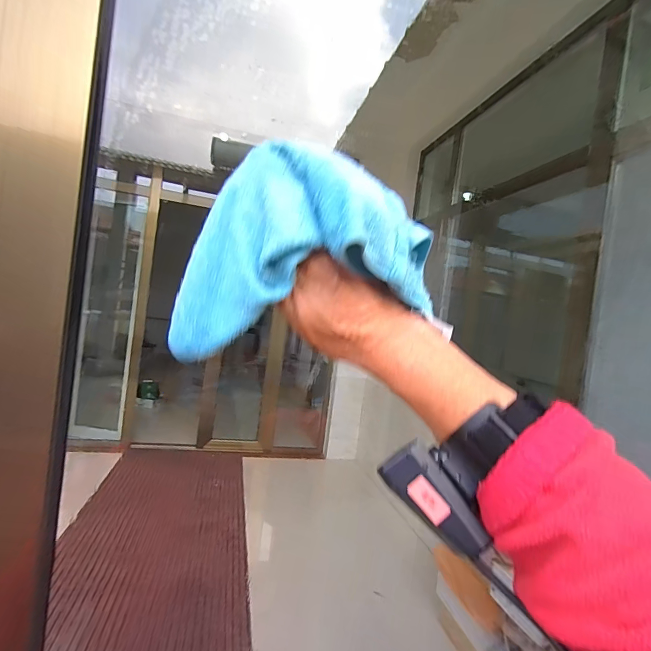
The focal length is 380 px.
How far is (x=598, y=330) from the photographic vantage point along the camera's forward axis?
5.772 feet

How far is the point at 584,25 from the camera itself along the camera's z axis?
2041mm

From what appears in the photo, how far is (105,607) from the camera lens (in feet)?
5.689

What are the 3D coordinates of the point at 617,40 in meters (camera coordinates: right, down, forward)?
(1.288, -1.258, 1.688)

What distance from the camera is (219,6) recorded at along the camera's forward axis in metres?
0.280

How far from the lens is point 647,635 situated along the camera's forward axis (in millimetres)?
160

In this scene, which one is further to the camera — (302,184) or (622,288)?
(622,288)

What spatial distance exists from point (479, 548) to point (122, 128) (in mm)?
354

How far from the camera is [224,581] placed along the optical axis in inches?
78.11

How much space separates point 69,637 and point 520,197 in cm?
324.3

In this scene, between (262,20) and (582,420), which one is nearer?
(582,420)

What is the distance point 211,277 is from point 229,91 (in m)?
0.144

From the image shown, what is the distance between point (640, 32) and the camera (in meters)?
1.560

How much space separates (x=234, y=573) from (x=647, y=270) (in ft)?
7.965

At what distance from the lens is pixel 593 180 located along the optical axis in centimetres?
192.5

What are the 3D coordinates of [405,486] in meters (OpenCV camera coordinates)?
(0.049, 0.098, 0.232)

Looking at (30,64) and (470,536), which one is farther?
(30,64)

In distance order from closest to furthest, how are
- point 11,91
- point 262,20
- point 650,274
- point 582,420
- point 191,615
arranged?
point 582,420 → point 11,91 → point 262,20 → point 650,274 → point 191,615

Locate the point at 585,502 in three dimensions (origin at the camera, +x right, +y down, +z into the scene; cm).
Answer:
(12.2, 8.3, 18.0)

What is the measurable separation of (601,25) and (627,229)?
46.84 inches

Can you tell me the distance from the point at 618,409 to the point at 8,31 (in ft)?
6.765

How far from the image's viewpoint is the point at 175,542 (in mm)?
2303

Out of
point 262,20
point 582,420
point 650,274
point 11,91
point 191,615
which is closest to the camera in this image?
point 582,420
